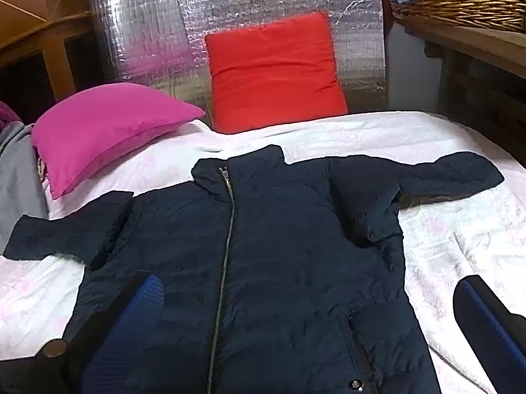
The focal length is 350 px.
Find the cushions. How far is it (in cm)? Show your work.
Position in the image: (272, 68)
Edge pixels: (211, 83), (336, 62)
Apparent span = √((336 - 211)² + (83 - 62)²) = 127 px
Actual span ≈ 39.2 cm
Distance from the camera = focal length × actual span / apparent span = 350 × 39.2 / 127 = 108.0 cm
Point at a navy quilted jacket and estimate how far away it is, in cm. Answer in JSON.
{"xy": [254, 284], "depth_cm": 41.9}
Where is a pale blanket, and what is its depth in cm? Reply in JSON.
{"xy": [499, 226], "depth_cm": 47.4}
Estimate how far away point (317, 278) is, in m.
0.419
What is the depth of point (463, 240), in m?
0.463
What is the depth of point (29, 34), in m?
0.749
